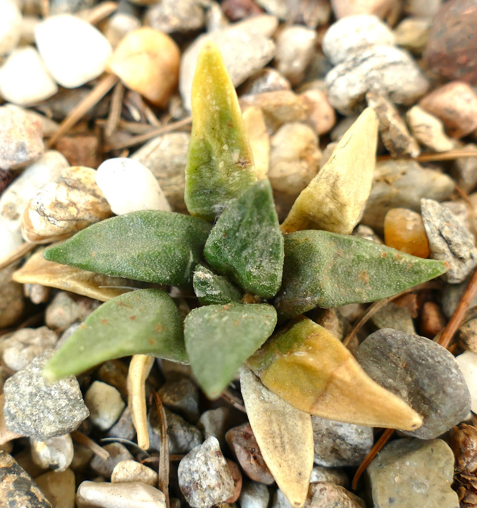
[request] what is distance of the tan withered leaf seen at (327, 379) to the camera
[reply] ~3.4 in
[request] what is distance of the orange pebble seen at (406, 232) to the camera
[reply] ~4.3 in
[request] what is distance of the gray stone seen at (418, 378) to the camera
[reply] ~3.6 in
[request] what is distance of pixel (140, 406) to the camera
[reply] ~3.8 in
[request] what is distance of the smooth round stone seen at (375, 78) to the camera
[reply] ~4.7 in
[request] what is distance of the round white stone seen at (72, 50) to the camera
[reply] ~4.8 in
